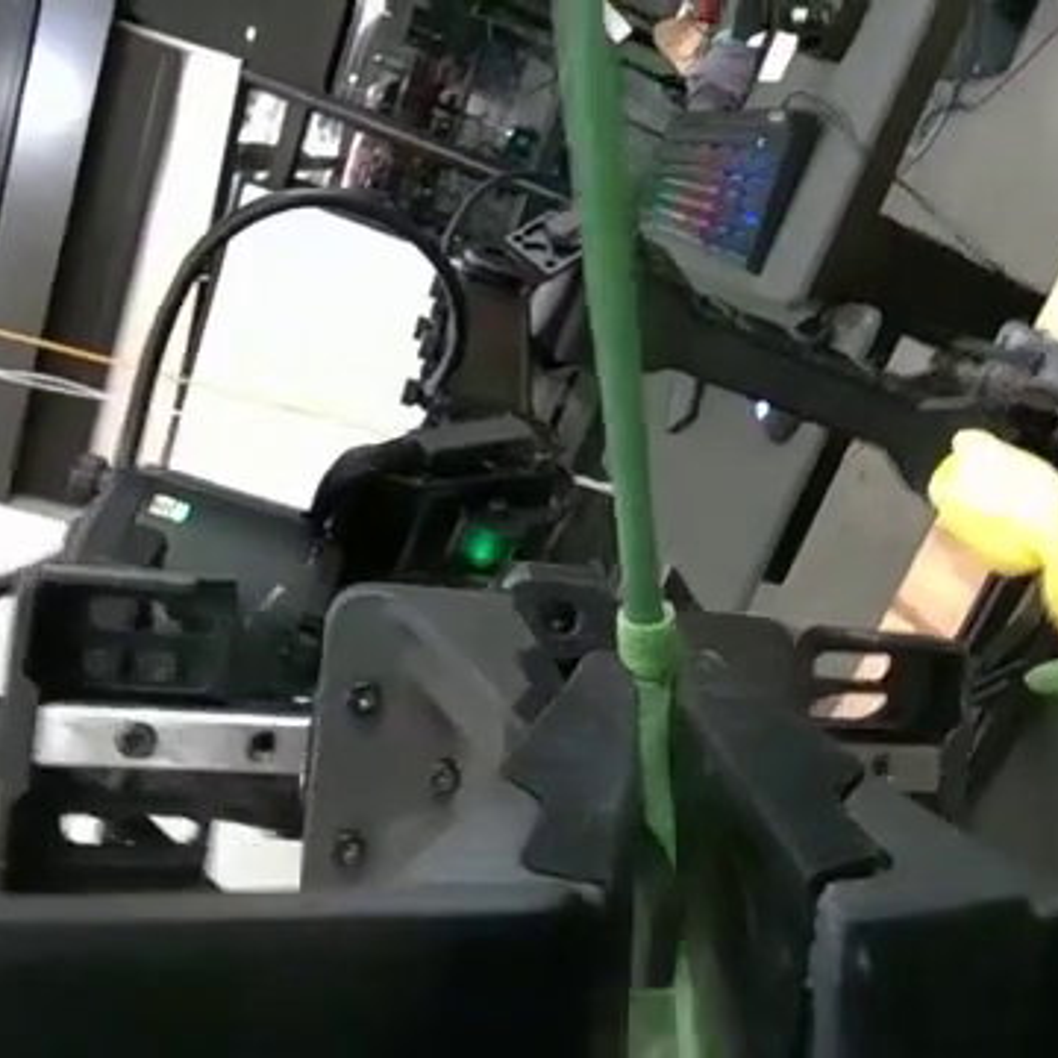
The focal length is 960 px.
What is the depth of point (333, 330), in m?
3.02
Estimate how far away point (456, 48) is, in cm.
325.6
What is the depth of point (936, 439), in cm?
57.9
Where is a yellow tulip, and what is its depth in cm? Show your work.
Position in the image: (1006, 501)
Edges: (975, 551), (1025, 452)
Size in the image = √((1025 - 975)² + (551 - 452)²) = 111 px
True size ≈ 3.5 cm
Distance = focal length × true size / size in the image = 960 × 3.5 / 111 = 30.3 cm
